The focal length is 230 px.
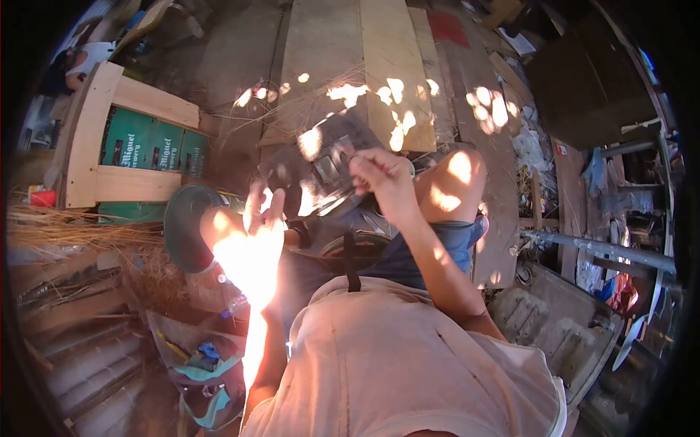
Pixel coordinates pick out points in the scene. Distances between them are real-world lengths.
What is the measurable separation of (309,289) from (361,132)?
1.185 feet

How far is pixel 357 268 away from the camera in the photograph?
0.498m

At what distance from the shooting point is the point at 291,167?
46.2 centimetres

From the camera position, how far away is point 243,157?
0.902m

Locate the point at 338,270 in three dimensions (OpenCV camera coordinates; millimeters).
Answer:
(-27, 85, 500)

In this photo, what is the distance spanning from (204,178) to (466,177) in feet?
3.485

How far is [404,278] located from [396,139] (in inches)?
23.86

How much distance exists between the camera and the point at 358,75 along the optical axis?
823mm

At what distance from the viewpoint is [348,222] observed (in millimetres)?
891

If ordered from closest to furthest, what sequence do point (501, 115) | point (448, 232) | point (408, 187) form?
point (408, 187), point (448, 232), point (501, 115)

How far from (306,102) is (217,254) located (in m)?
0.701

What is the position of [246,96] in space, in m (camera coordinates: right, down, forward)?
(-0.520, -0.682, 0.881)

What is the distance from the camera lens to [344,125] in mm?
462

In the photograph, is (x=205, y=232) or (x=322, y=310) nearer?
(x=322, y=310)

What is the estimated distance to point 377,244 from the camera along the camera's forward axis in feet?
1.873

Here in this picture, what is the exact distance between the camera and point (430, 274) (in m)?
0.338

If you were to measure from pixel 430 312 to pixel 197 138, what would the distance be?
115.5cm

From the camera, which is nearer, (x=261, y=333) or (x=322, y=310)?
(x=261, y=333)

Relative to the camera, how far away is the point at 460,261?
1.425 ft

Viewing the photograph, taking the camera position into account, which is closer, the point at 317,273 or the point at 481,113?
the point at 317,273

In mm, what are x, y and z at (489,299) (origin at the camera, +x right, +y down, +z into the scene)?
(796, 381, 1058)

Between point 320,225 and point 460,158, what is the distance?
2.061 ft

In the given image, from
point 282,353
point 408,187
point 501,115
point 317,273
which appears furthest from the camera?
point 501,115
